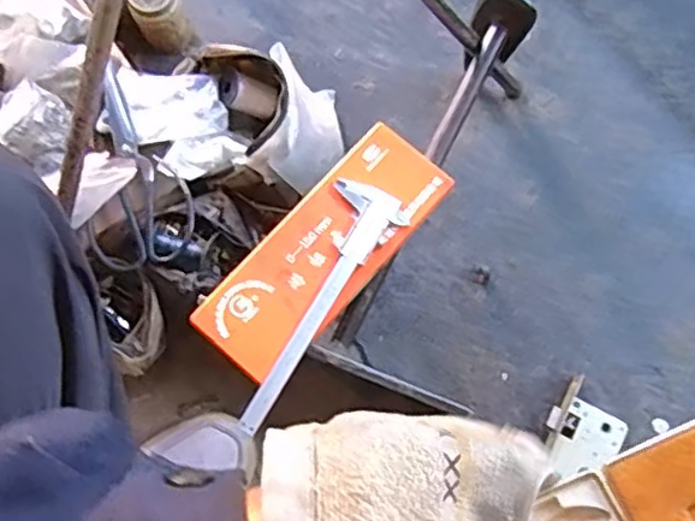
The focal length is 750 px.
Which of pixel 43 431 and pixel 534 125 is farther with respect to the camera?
pixel 534 125

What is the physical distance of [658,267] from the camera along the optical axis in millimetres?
769

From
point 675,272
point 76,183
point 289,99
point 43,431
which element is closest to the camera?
point 43,431

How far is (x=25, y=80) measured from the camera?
2.078 ft

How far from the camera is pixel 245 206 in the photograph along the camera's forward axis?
0.74m

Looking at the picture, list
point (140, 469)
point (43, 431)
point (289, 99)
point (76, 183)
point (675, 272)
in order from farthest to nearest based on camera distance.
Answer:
point (675, 272) → point (289, 99) → point (76, 183) → point (140, 469) → point (43, 431)

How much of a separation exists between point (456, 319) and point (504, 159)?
0.17m

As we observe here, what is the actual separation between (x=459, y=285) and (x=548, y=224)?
0.368 ft

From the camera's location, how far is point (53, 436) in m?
0.28

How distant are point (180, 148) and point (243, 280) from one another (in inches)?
5.76

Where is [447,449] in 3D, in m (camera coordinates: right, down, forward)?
(0.041, 0.077, 0.305)

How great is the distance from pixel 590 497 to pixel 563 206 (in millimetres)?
503

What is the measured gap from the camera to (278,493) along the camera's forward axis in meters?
0.28

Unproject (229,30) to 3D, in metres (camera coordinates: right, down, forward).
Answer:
(-0.125, -0.242, 0.780)

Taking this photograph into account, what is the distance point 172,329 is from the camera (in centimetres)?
69.8

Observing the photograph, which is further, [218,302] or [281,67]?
[281,67]

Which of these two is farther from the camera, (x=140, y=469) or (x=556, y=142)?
(x=556, y=142)

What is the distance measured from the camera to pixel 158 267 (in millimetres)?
648

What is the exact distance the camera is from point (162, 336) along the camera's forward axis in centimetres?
67.9

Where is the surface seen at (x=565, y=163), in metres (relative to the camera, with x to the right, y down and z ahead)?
(0.227, -0.101, 0.780)

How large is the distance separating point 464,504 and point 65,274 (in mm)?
207

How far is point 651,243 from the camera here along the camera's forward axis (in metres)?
0.77

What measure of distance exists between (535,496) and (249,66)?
1.748 ft
